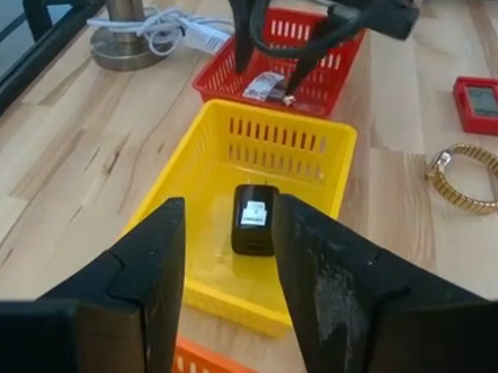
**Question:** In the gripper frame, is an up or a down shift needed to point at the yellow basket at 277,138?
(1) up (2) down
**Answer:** (2) down

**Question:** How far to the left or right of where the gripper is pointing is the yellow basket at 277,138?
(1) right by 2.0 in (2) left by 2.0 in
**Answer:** (1) right by 2.0 in

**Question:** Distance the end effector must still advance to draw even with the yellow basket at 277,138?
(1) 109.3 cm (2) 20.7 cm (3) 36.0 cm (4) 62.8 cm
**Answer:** (2) 20.7 cm

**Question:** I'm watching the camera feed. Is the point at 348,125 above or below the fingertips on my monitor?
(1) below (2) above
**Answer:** (2) above

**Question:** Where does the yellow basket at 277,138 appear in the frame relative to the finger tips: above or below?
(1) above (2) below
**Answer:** (1) above

